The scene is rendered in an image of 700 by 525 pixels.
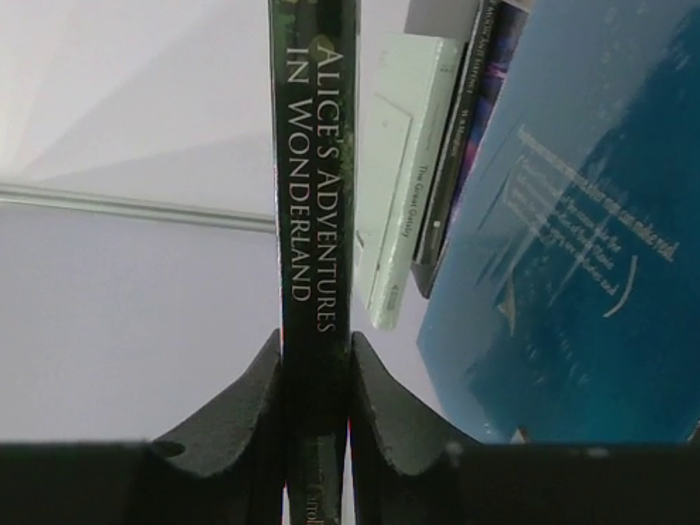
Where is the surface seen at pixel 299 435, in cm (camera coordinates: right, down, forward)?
(-1.0, 3.6, 11.4)

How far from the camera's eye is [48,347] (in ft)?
3.08

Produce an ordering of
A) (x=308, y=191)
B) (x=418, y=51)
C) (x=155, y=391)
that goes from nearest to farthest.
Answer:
(x=308, y=191), (x=418, y=51), (x=155, y=391)

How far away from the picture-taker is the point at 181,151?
84.3 centimetres

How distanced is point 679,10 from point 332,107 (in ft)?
0.34

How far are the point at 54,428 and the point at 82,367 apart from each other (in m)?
0.11

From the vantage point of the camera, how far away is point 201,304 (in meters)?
1.03

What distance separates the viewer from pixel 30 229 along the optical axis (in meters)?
0.97

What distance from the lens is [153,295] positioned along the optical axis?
1008 mm

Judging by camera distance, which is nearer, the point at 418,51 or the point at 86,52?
the point at 418,51

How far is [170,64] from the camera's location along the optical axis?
63.2cm

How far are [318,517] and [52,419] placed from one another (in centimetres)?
96.6

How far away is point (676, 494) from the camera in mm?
33

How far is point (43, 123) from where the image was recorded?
2.495 ft

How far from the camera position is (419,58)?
1.275 feet

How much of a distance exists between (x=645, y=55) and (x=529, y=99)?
54mm

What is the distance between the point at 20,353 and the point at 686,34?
104.7cm

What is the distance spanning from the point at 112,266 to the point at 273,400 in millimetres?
999

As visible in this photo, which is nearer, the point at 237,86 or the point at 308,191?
the point at 308,191

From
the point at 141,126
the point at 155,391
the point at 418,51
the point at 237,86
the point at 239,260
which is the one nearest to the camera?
the point at 418,51

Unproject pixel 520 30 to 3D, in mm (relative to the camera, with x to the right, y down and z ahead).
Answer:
(104, -142, 339)

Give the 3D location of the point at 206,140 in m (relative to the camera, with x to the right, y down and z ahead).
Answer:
(-0.213, -0.181, 0.806)

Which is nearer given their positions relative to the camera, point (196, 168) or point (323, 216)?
point (323, 216)
